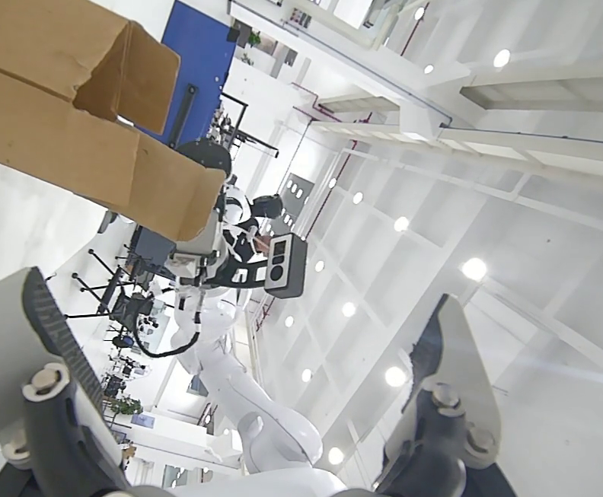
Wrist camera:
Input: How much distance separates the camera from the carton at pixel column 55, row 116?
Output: 0.6 ft.
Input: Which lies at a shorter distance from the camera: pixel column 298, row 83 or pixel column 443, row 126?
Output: Pixel column 443, row 126.
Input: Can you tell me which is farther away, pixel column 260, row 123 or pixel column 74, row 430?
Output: Pixel column 260, row 123.
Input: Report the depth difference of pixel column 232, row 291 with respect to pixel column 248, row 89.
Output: -22.4 ft.
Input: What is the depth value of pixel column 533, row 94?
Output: 18.5 ft.
